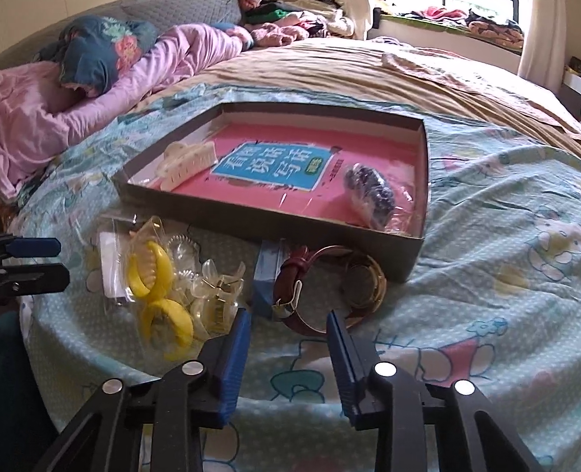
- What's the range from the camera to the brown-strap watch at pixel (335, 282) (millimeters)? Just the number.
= 175
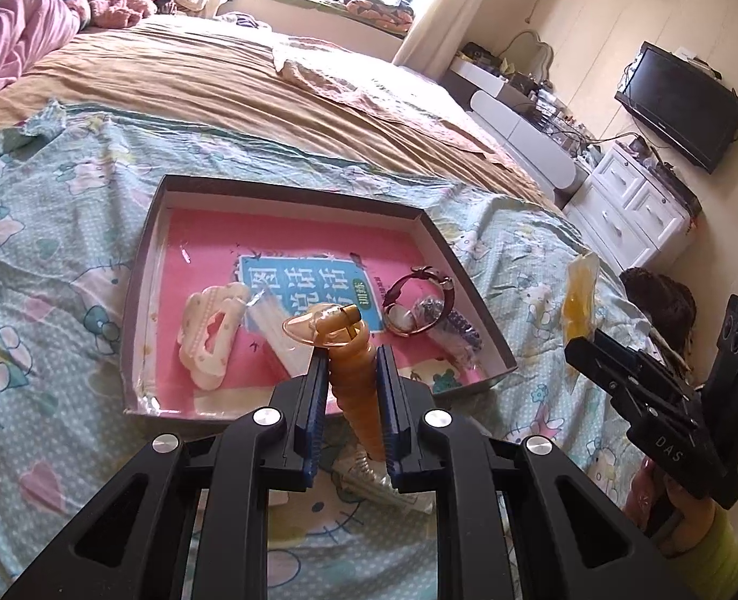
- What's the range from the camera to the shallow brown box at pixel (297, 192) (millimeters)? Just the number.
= 318
